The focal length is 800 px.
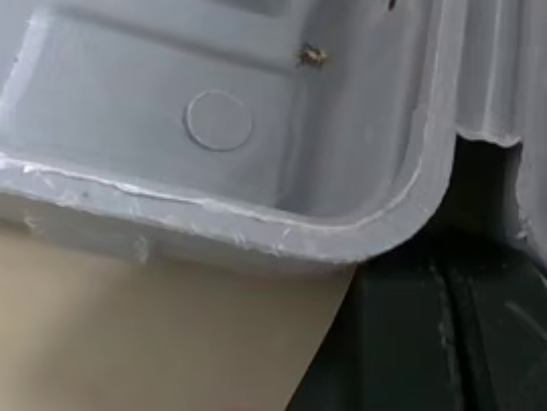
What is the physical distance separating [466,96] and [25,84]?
5.3 centimetres

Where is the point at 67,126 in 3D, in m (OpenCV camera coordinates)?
(-0.024, -0.010, 0.099)

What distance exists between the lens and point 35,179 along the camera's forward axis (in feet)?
0.252

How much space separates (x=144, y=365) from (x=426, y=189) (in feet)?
0.132

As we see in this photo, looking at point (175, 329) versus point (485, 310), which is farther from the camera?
point (175, 329)

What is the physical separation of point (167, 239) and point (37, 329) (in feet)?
0.073

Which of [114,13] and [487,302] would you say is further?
[114,13]

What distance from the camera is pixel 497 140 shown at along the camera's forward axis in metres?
0.084

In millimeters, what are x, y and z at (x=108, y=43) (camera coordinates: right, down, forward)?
(-21, -21, 104)

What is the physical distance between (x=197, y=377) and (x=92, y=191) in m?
0.030

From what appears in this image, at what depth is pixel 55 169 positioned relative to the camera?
78 mm

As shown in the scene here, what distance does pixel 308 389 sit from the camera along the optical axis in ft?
0.229

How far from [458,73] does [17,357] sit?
2.29 inches

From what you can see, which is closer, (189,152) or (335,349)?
(335,349)

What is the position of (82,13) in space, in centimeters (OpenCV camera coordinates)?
(-2.4, -2.4, 10.4)

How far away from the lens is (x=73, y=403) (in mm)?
94

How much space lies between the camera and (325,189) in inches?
3.77

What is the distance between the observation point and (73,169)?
0.078 meters

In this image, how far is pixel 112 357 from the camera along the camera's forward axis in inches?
3.79

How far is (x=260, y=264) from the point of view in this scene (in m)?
0.086

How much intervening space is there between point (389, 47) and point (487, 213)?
0.023m
